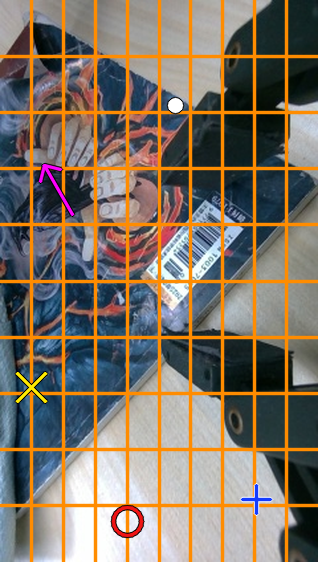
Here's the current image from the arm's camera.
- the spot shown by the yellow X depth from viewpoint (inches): 6
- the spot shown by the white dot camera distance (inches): 5
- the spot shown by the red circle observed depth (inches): 5
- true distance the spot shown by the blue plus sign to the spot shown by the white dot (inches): 6
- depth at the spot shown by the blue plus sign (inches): 4
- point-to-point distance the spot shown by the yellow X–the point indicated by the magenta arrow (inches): 5
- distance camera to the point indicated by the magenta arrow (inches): 7
